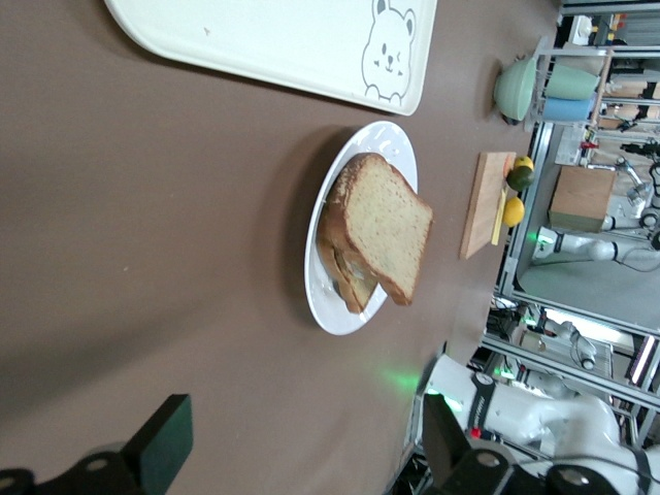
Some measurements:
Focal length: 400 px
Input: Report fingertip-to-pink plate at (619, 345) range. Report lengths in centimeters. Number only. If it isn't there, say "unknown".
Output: unknown
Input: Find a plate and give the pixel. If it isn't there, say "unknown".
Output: (328, 305)
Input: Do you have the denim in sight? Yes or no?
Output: no
